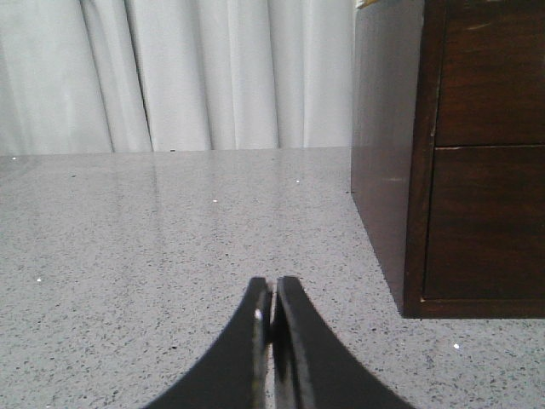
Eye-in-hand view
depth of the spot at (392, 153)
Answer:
approx. 29.2 centimeters
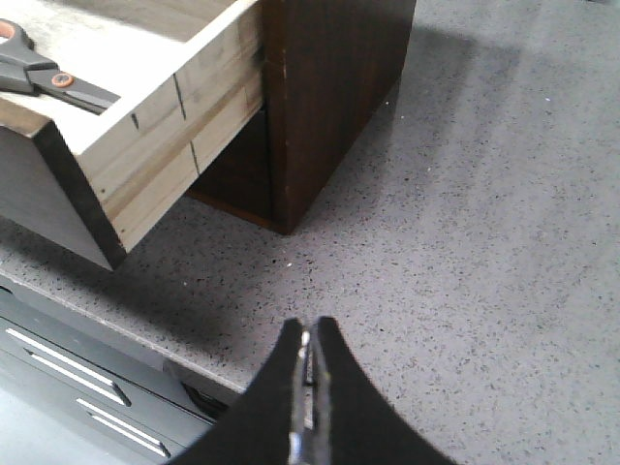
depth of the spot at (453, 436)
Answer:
approx. 26.9 centimeters
